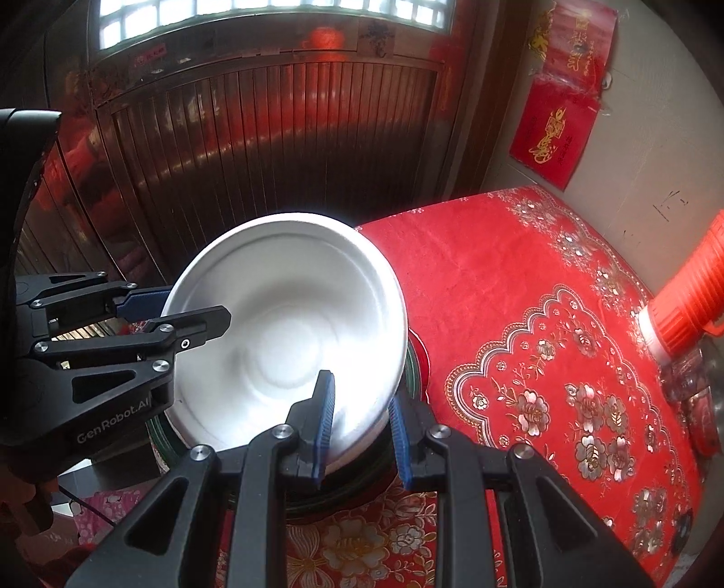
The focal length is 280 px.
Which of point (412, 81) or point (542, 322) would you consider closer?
point (542, 322)

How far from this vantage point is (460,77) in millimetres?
439

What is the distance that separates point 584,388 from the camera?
233mm

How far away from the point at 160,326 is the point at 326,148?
47.5 centimetres

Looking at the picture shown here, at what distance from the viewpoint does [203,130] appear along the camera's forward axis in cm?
31.3

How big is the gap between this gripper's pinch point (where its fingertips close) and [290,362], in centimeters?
4.8

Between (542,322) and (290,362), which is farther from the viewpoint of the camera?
(542,322)

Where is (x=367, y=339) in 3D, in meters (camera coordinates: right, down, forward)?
(0.004, 0.016, 0.136)

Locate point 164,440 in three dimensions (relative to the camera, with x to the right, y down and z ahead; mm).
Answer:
(-109, 75, 114)

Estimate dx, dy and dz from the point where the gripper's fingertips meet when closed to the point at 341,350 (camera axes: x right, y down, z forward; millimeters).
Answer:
(-11, -13, 20)

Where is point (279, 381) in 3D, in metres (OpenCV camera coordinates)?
(-0.045, 0.043, 0.151)

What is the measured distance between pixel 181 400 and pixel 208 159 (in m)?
0.40

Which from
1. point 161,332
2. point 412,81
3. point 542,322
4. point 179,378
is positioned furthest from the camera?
point 412,81

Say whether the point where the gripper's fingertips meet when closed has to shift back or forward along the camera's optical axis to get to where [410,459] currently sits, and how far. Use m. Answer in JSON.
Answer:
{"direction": "back", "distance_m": 0.060}

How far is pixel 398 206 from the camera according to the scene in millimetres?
691

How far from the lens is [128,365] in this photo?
74 mm

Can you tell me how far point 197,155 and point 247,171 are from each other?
0.318 feet

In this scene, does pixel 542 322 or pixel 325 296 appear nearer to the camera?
pixel 325 296

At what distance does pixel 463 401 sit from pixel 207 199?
1.575 feet

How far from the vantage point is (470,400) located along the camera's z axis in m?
0.23

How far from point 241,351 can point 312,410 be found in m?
0.09

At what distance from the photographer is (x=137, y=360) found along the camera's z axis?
3.32 inches

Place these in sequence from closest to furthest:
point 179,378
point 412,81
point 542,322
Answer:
point 179,378
point 542,322
point 412,81

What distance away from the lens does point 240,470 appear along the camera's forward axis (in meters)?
0.06

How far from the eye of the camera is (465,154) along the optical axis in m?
0.61

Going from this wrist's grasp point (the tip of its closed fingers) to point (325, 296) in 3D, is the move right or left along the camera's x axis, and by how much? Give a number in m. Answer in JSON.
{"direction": "left", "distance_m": 0.020}

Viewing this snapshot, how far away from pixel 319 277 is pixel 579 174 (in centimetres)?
67.3
